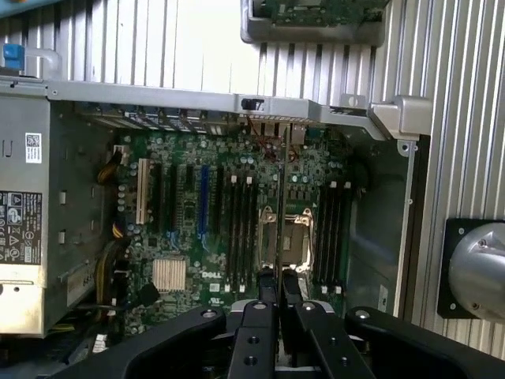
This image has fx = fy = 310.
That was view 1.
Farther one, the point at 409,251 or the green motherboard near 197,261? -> green motherboard near 197,261
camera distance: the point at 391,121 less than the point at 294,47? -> yep
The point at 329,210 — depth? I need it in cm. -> 43.7
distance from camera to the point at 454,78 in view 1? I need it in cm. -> 45.6
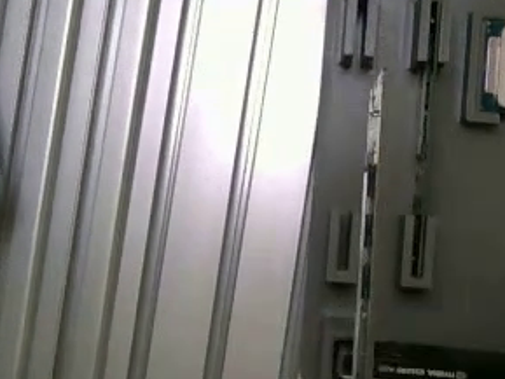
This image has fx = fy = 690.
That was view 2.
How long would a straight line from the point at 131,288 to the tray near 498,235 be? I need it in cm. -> 19.1
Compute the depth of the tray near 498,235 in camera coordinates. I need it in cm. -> 34.2
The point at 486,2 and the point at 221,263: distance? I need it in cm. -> 19.2
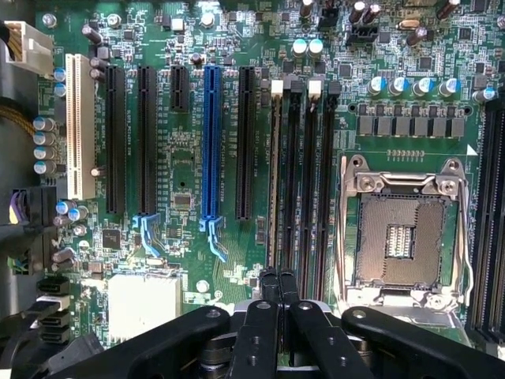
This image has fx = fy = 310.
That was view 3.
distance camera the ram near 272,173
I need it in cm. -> 18.8
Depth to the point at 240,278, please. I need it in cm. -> 19.8
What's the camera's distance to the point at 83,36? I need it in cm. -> 19.1
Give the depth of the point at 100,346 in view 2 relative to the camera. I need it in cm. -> 36.2
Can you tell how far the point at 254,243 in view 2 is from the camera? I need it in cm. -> 35.9
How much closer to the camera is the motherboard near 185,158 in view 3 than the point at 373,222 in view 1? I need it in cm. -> 18.3
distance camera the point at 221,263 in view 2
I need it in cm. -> 36.1
